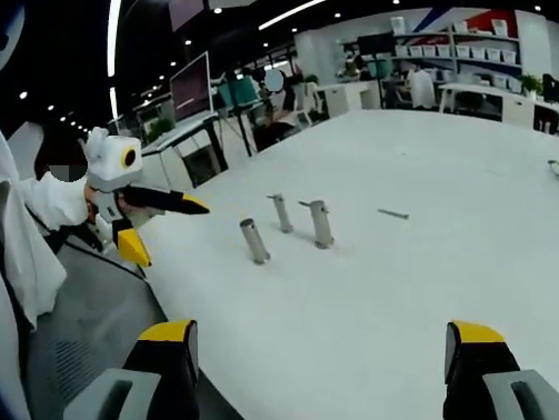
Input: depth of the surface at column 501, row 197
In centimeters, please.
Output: 27.4 centimeters
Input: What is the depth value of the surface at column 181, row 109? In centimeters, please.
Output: 90.4 centimeters
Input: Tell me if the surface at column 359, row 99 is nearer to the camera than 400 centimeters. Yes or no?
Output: yes
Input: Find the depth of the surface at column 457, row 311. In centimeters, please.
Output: 16.8 centimeters
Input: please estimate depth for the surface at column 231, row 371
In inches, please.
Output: 7.6 inches
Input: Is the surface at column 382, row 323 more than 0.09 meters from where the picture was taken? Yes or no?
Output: yes
